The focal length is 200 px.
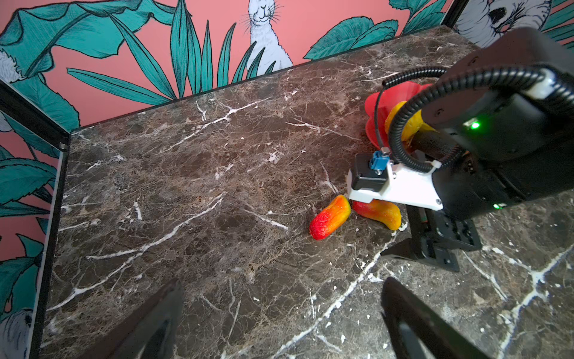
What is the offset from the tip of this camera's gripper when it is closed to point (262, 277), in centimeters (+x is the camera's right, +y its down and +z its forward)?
(-3.1, 9.6, 21.4)

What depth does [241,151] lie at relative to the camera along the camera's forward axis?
0.428m

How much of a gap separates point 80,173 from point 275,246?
416 millimetres

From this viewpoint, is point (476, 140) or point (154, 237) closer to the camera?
point (476, 140)

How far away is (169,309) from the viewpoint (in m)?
0.082

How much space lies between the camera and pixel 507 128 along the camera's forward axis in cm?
13.5

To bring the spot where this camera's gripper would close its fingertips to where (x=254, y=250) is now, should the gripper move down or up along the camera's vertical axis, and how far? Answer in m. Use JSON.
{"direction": "down", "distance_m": 0.065}

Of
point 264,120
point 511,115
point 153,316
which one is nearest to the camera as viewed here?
point 153,316

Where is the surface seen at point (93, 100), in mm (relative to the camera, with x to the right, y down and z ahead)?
(-431, -155, 456)

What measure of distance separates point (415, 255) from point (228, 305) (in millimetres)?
252

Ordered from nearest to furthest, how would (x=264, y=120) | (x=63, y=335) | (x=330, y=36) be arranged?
(x=63, y=335)
(x=264, y=120)
(x=330, y=36)

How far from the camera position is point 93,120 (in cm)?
48.3

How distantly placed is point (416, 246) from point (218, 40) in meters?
0.530

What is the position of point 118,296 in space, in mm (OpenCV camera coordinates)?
(-242, 168, 297)

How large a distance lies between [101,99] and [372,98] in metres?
0.615

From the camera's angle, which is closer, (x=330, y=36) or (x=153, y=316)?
(x=153, y=316)

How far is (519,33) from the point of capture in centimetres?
12.8

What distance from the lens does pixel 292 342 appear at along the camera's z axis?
269 mm

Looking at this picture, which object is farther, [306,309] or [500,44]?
[306,309]

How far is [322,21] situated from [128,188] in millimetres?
583

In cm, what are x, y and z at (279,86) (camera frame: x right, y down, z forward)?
(-0.9, -21.7, 53.7)

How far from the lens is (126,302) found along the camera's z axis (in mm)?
293

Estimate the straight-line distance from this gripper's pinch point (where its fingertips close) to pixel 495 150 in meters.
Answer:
0.179

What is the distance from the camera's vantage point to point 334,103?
502 millimetres

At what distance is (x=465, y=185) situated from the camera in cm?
18.4

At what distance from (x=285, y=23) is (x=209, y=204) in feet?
1.454

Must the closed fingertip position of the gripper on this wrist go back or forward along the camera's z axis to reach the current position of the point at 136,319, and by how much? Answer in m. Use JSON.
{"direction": "back", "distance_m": 0.028}
